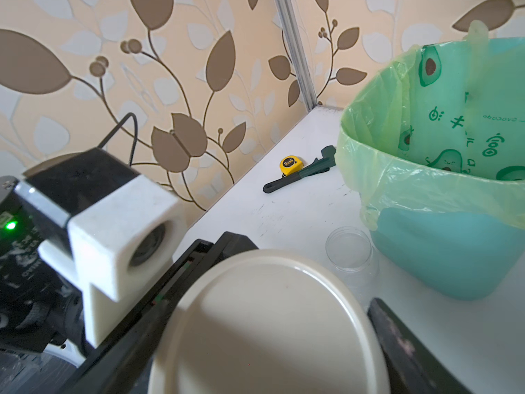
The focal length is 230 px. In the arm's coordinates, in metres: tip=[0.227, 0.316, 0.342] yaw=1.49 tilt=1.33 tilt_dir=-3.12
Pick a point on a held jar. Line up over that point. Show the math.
Held jar: pixel (272, 332)
Spot straight below the gripper: (268, 314)
Gap right in the picture ≈ 0.003 m
Gap up in the picture ≈ -0.007 m
Picture right, in the arm's axes = (cos(yaw), sin(yaw)) = (cos(1.49), sin(1.49)) = (0.081, 0.997)
Picture up, in the arm's axes = (-sin(yaw), cos(yaw)) = (-0.997, 0.081)
Move = gap right × picture right + gap up × picture up = 0.003 × (0.081, 0.997) + (-0.007) × (-0.997, 0.081) = (0.007, 0.002) m
Target = tip + move = (0.227, 0.316) + (0.007, 0.002) = (0.234, 0.318) m
Length of the move = √(0.007² + 0.002²) = 0.007 m
Lined up already (within 0.02 m)? 0.007 < 0.02, so yes
